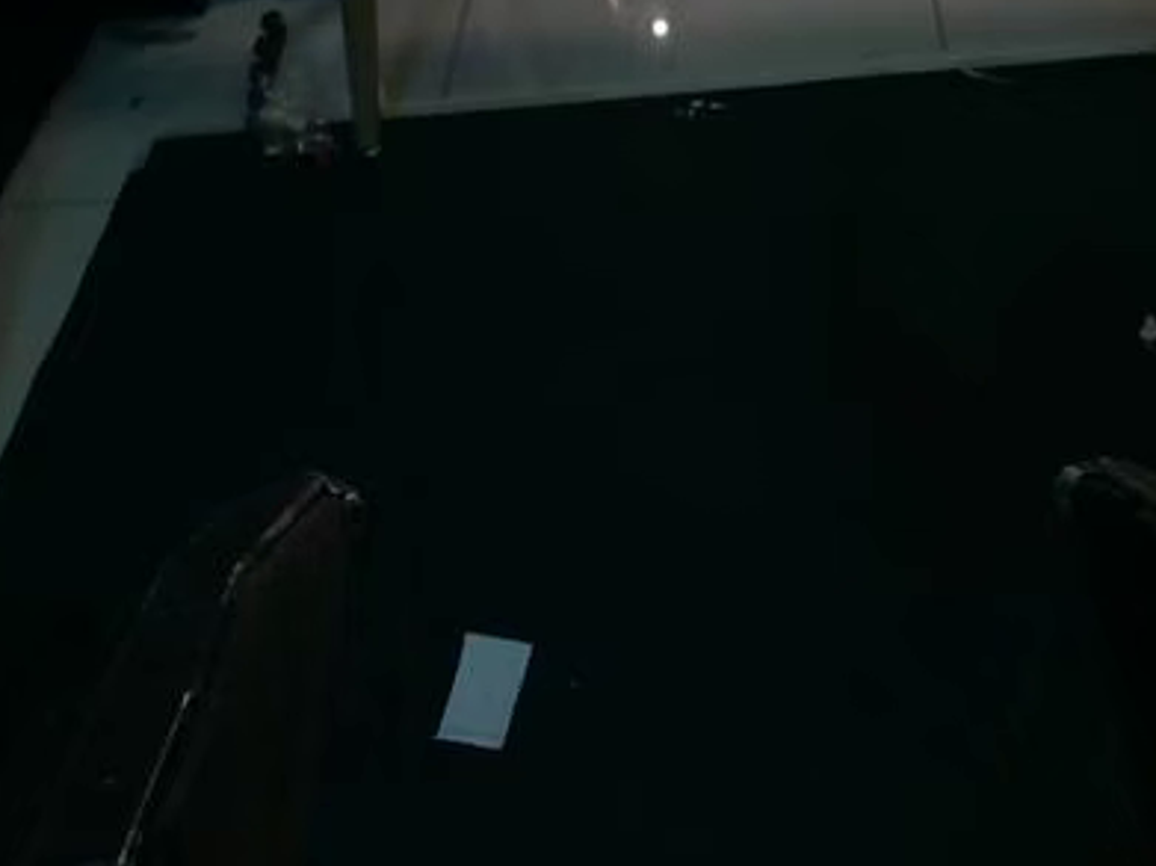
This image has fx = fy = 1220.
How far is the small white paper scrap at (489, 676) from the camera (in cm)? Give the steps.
Actual span: about 7.7 cm
Edges: (470, 742), (500, 640)
Span in the image = sqrt((500 - 470)^2 + (742 - 640)^2) = 106 px
Distance = focal length * actual span / span in the image = 1220 * 7.7 / 106 = 88.6 cm
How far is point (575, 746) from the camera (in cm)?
86.9
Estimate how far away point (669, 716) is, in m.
0.869
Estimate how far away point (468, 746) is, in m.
0.882
